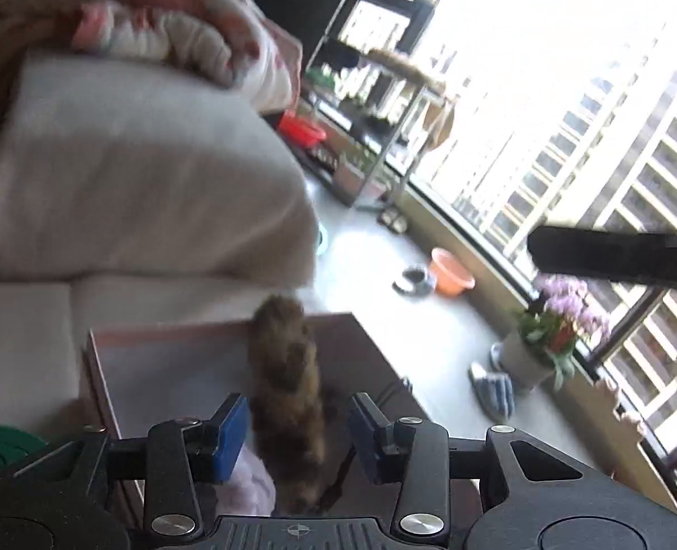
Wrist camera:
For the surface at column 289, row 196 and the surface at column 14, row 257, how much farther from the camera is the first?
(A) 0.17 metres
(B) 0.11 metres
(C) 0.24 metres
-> B
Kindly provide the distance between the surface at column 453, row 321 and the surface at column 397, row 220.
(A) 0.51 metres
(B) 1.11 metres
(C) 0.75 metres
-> C
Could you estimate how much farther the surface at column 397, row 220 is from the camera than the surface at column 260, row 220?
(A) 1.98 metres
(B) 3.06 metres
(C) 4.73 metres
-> A
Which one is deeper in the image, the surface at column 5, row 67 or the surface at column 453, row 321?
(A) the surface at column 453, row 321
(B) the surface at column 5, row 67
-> A
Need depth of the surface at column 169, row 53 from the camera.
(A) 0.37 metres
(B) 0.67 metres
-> A
